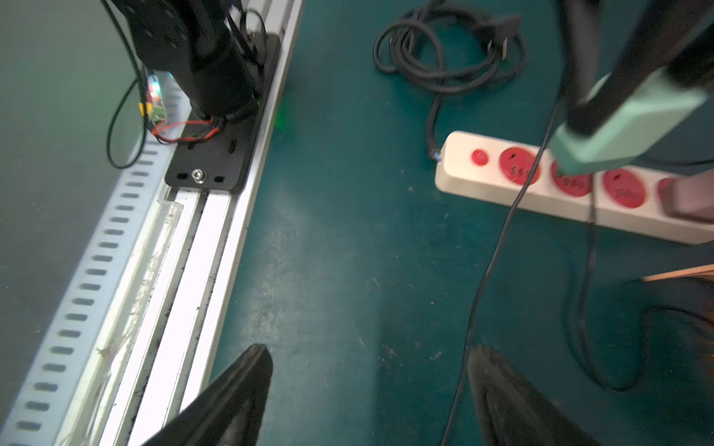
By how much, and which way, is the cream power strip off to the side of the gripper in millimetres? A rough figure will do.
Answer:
I'd say 103 millimetres right.
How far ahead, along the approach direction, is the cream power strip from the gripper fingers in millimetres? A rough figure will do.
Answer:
Something like 160 millimetres.
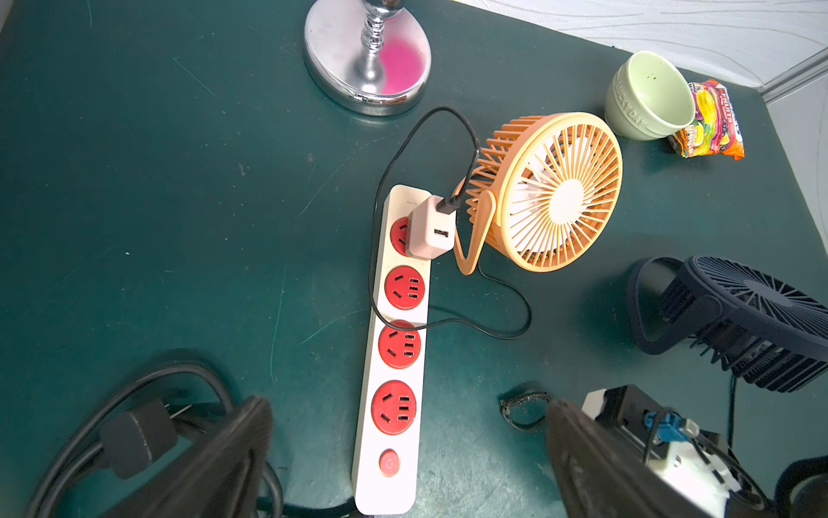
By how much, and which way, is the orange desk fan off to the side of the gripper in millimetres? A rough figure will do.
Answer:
I'd say 109 millimetres right.
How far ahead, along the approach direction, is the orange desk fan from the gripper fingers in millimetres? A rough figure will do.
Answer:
Something like 169 millimetres.
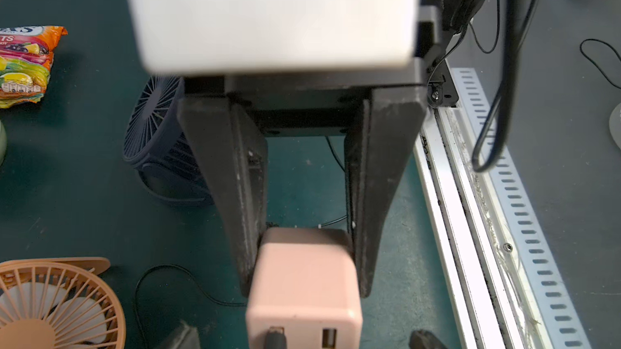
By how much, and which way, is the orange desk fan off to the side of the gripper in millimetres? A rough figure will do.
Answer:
I'd say 203 millimetres left.
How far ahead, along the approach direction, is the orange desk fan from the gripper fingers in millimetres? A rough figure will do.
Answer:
Something like 69 millimetres.
